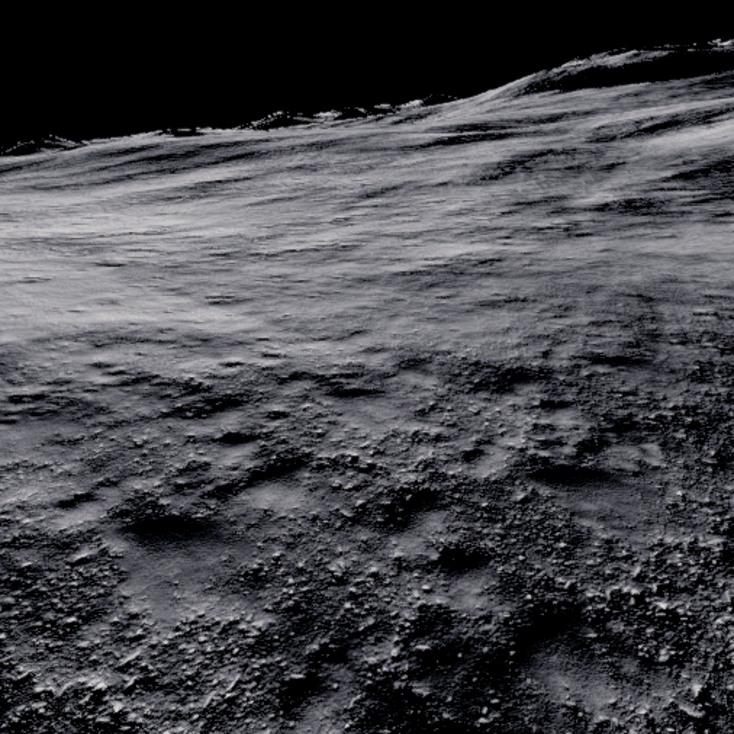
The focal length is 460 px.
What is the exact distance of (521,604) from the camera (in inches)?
216

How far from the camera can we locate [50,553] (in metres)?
5.97

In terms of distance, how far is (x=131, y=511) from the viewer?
660cm

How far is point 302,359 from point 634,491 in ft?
22.4

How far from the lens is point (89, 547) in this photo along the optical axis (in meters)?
6.08

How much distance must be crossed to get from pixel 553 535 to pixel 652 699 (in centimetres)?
193

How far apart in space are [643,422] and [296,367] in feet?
22.4

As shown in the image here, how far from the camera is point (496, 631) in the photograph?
5240 mm

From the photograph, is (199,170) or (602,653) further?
(199,170)

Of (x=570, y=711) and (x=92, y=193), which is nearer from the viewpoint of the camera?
(x=570, y=711)

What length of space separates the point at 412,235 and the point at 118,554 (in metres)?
17.4

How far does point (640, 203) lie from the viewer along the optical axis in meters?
22.7

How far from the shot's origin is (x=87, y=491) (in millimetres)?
6894

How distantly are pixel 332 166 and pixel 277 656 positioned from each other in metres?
49.8

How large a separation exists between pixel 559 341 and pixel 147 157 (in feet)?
269

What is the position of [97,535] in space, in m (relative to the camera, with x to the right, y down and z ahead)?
(-3.49, 2.18, 6.23)

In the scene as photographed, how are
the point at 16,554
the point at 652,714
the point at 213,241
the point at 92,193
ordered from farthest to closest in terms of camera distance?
the point at 92,193
the point at 213,241
the point at 16,554
the point at 652,714

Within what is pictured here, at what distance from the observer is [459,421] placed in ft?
27.7

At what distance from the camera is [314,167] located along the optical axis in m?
49.1

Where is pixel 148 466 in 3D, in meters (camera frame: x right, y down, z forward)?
(-3.38, 1.52, 7.37)

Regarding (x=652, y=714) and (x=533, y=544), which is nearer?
(x=652, y=714)

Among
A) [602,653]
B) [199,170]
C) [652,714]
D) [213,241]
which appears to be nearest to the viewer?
[652,714]

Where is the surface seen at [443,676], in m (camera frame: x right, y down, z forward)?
(0.78, 3.15, 4.87)
